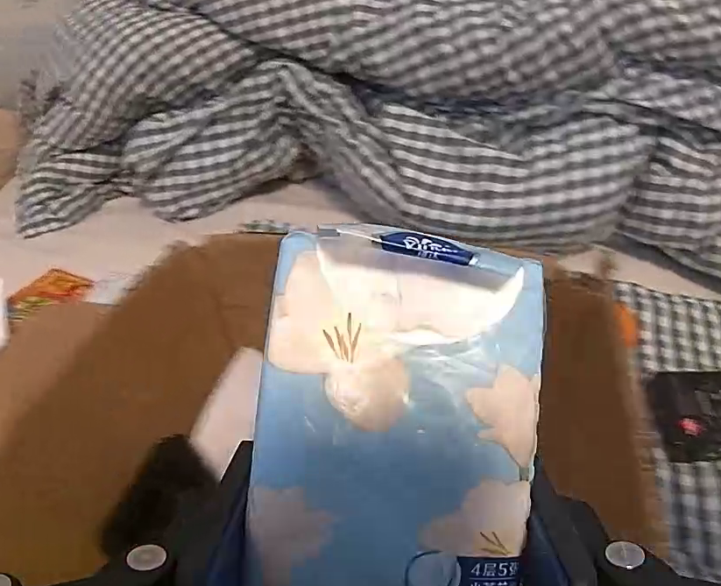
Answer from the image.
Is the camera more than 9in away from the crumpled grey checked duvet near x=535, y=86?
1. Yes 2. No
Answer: 1.
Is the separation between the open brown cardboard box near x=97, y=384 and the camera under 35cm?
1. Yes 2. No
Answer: 1.
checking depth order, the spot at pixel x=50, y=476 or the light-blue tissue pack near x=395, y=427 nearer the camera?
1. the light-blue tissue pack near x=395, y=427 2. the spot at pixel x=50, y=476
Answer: 1.
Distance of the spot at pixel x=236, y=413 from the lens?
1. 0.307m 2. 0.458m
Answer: 1.
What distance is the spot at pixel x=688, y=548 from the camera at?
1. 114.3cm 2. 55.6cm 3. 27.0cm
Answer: 3.
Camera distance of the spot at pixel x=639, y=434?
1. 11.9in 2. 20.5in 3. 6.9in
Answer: 3.
